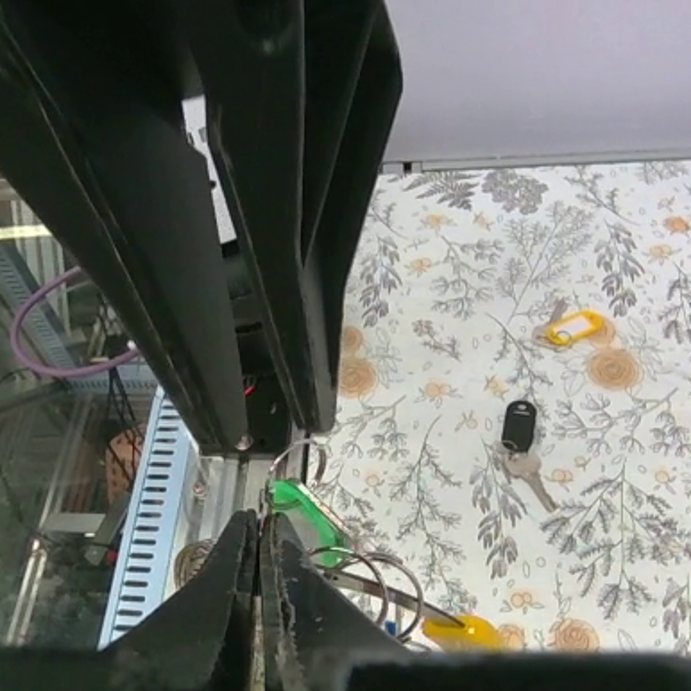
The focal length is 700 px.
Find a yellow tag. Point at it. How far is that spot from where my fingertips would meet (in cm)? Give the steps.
Where the fingertips would meet: pixel (262, 525), depth ≈ 14.9 cm
Yellow tag: pixel (584, 323), depth ≈ 56.6 cm
Ahead = object depth - fingertip depth = 56.6 - 14.9 = 41.7 cm
Right of the fingertips ≈ 25.9 cm
Down from the fingertips ≈ -11.2 cm
Total distance = sqrt(ahead^2 + right^2 + down^2) = sqrt(41.7^2 + 25.9^2 + (-11.2)^2) = 50.4 cm
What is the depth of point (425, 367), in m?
0.567
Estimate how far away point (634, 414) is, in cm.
51.8
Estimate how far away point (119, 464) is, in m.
0.564
